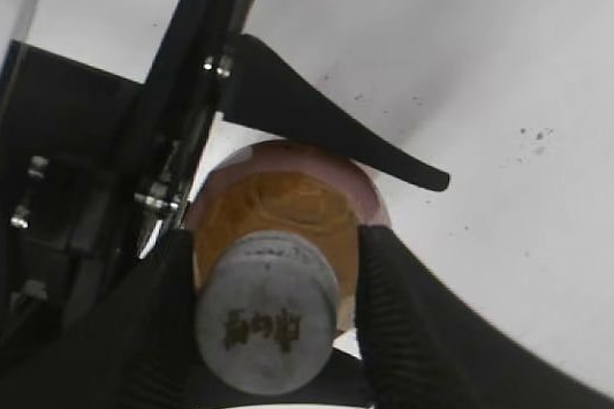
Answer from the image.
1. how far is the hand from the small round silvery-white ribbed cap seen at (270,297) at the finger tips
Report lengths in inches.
0.6 inches
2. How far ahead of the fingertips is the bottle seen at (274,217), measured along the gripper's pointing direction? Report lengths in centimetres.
2.3 centimetres
